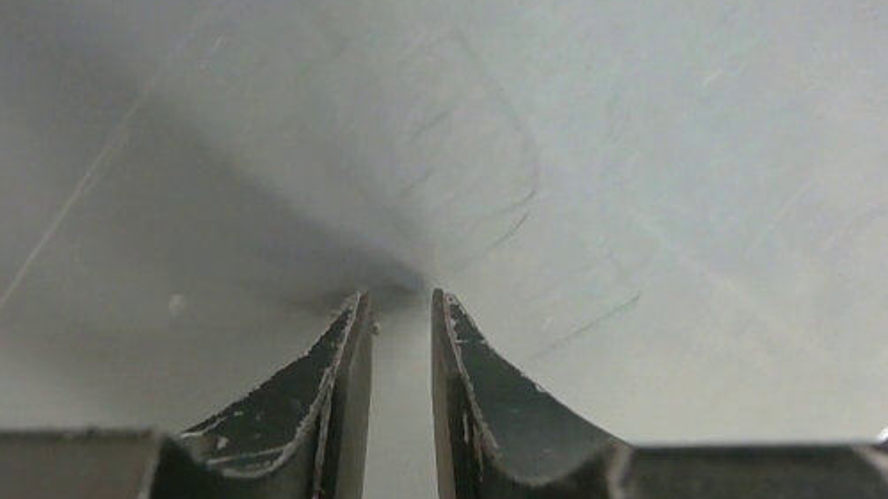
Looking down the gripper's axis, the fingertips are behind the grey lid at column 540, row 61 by 4 centimeters.
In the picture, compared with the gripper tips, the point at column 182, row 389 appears lower.
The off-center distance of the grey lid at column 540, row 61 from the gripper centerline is 3 centimeters right.
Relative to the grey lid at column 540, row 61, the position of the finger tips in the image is lower.
